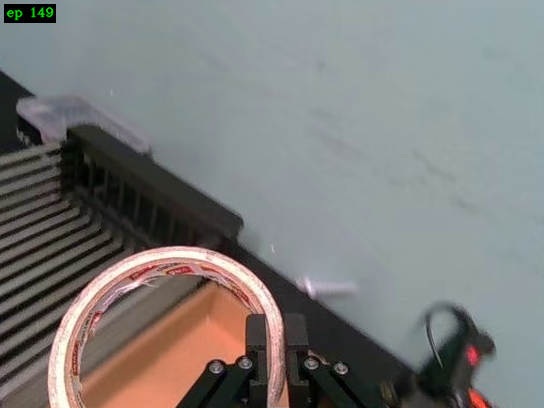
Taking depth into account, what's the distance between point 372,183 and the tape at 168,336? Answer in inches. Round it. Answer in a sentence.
Measured point to point, point 372,183 and the tape at 168,336 are 9 inches apart.

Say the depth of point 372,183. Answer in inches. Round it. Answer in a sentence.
In this image, the depth of point 372,183 is roughly 15 inches.

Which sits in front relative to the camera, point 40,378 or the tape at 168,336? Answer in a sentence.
In the depth comparison of point 40,378 and the tape at 168,336, the closer one is point 40,378.

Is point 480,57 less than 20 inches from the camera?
yep

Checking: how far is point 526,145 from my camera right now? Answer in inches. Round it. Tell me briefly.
Point 526,145 is at a depth of 12 inches.

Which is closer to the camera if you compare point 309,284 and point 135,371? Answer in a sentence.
The nearer to the camera, of point 309,284 and point 135,371, is point 135,371.

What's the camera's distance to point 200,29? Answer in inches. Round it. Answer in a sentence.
From where the picture was taken, point 200,29 is about 17 inches away.

